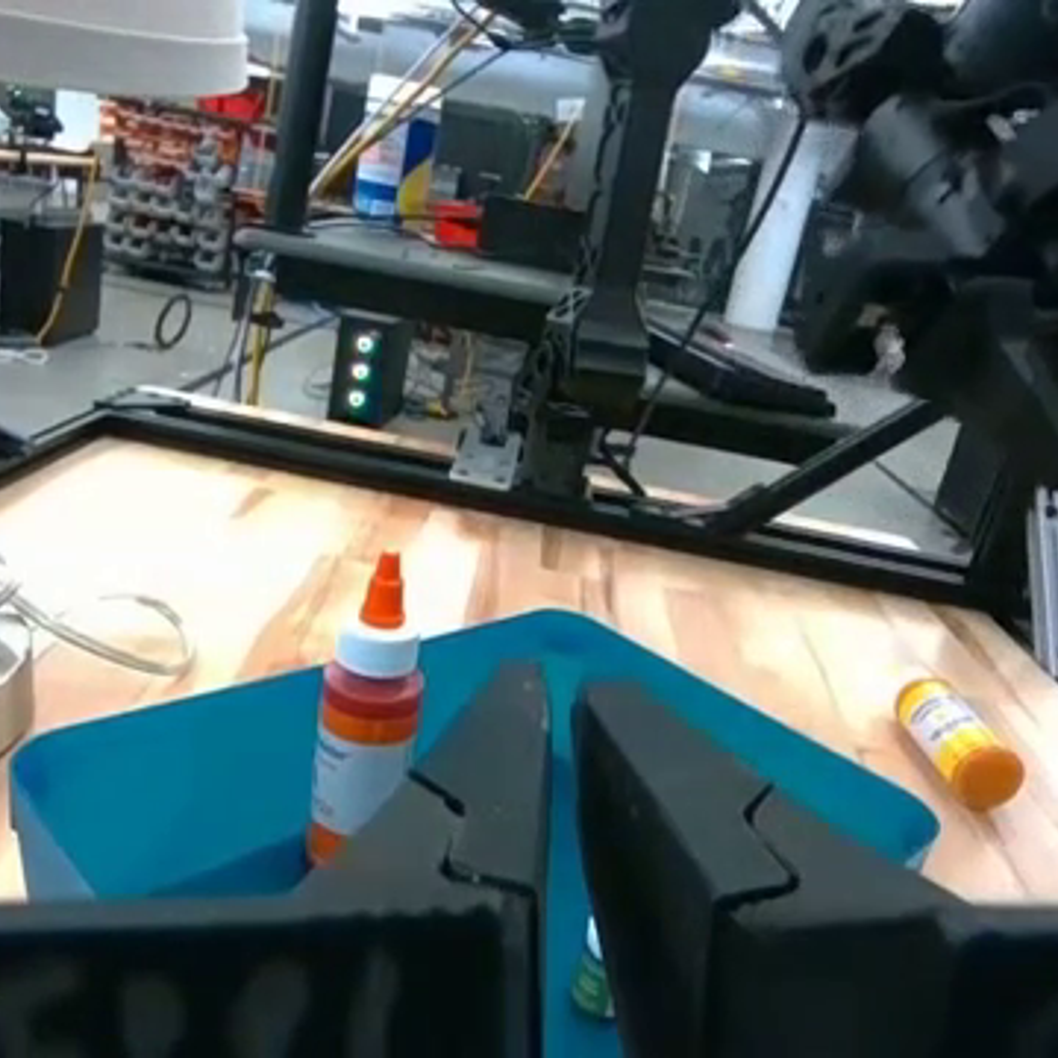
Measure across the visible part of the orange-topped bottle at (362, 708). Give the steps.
Real size ≈ 3.4 cm
Edges: (321, 704), (417, 715)
Size in the image = sqrt((417 - 321)^2 + (715 - 704)^2) = 97 px
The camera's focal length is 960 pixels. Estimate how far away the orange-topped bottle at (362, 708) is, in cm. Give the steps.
Depth = focal length * real size / size in the image = 960 * 3.4 / 97 = 33.6 cm
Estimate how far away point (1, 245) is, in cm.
386.6
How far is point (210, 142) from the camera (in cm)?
449.2
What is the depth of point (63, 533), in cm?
68.0
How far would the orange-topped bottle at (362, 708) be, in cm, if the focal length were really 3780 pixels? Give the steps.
Depth = focal length * real size / size in the image = 3780 * 3.4 / 97 = 132.5 cm
